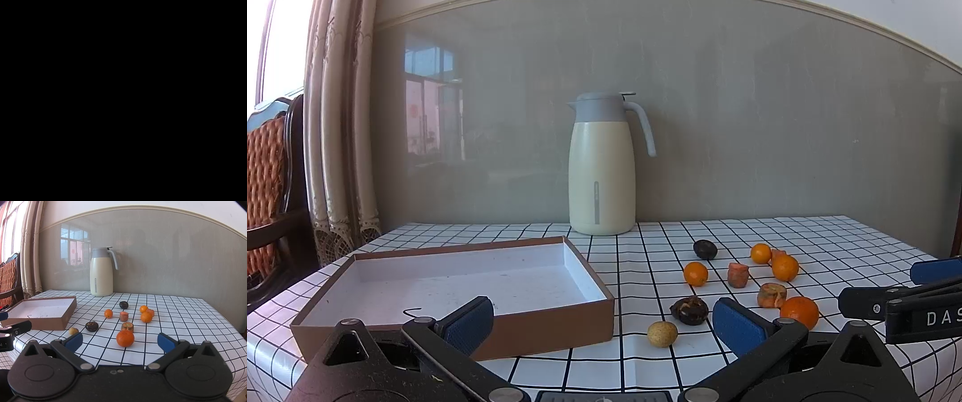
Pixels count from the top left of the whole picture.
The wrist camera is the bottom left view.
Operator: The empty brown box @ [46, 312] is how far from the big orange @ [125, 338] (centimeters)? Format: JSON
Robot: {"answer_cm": 37.9}
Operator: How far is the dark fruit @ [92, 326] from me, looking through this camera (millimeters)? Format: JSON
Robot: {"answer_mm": 323}
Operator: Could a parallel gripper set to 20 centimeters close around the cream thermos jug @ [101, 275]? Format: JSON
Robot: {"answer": true}
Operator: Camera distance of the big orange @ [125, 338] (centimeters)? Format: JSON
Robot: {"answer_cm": 25.5}
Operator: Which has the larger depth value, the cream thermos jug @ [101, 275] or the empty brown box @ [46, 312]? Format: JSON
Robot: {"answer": "cream thermos jug"}
